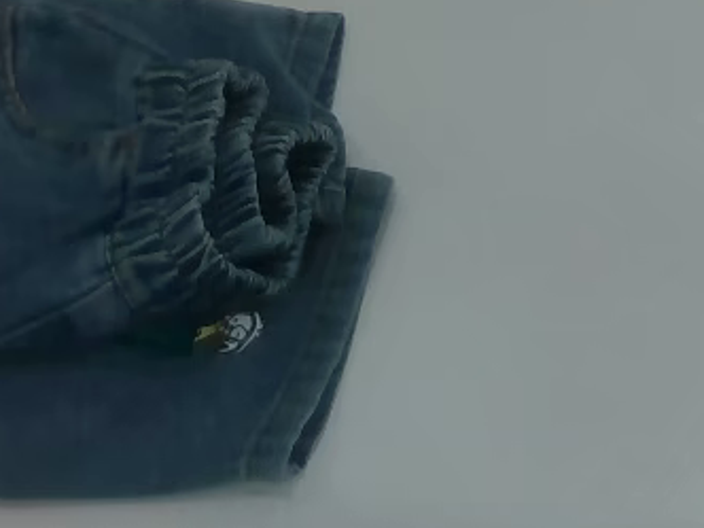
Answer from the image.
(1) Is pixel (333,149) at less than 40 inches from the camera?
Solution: yes
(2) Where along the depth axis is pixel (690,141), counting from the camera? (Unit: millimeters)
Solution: 640 millimeters
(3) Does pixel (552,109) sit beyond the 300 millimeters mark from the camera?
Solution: yes
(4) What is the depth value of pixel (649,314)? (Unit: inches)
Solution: 22.0 inches
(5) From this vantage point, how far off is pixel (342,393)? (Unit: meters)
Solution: 0.531 meters
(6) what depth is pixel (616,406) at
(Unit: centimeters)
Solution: 52.3 centimeters
